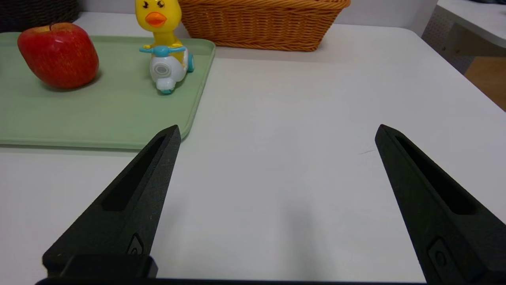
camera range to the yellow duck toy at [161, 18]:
28.4 cm
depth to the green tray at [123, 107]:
30.9 cm
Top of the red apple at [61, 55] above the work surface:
7.1 cm
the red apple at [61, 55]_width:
7.6 cm
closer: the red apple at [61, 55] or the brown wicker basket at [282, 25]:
the red apple
